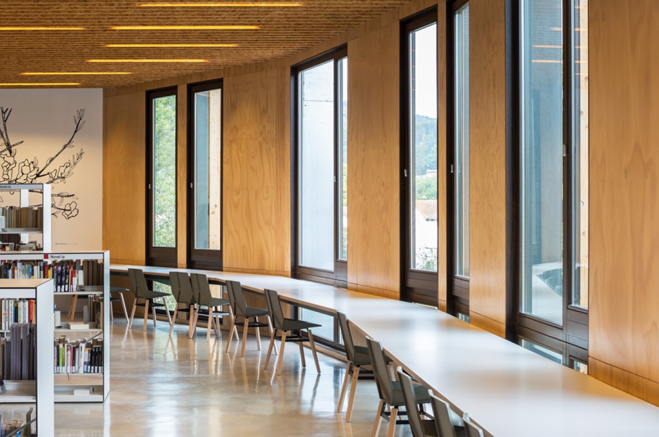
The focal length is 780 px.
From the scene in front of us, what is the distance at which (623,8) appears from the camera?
12.1 feet

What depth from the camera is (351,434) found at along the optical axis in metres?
5.60

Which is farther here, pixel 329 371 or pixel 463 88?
pixel 329 371

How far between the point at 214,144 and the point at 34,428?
25.8 feet

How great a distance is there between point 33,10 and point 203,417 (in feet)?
13.4

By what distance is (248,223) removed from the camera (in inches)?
410

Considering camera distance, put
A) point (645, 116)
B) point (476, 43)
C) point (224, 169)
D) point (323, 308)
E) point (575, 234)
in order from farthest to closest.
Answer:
1. point (224, 169)
2. point (323, 308)
3. point (476, 43)
4. point (575, 234)
5. point (645, 116)

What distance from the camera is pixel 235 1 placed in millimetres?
7015

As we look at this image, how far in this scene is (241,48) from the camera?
9.29 m

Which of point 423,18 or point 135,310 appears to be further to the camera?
point 135,310

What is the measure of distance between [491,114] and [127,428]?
3.51 metres

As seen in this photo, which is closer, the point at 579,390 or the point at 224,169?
the point at 579,390

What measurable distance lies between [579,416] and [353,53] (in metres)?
5.72

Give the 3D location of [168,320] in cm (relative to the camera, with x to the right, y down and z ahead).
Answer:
(-237, 149, 1137)

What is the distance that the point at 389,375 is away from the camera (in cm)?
485

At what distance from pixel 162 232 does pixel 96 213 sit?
4.21 ft

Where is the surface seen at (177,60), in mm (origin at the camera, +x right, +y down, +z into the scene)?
(-1966, -2040, 9942)

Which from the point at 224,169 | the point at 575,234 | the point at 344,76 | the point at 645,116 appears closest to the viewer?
the point at 645,116

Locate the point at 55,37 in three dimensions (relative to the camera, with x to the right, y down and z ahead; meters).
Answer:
(-3.02, -2.00, 8.45)

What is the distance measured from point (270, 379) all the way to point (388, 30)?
3583mm

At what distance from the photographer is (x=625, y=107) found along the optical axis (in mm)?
3666

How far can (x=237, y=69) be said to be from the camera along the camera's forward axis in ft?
34.6

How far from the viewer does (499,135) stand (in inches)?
213
